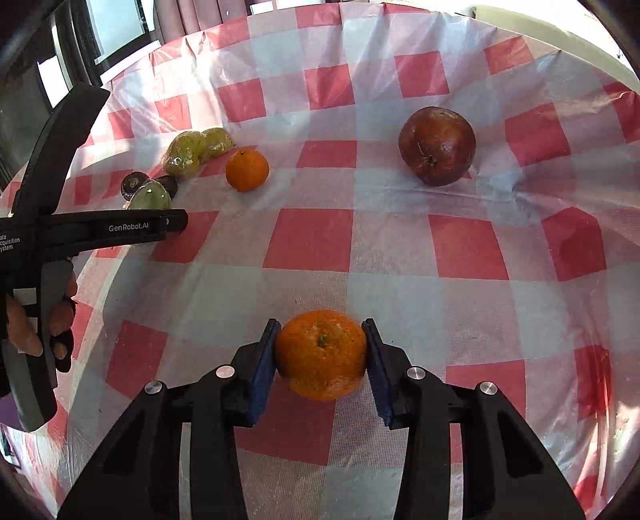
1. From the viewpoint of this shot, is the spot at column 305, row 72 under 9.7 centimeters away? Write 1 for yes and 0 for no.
0
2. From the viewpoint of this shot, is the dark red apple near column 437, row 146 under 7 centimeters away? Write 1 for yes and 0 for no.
0
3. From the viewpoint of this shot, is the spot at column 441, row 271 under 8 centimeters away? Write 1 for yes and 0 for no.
0
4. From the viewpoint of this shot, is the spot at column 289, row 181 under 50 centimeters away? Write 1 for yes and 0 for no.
1
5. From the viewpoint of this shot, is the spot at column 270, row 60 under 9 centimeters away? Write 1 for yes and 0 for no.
0
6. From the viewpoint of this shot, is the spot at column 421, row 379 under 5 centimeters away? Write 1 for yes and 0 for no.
0
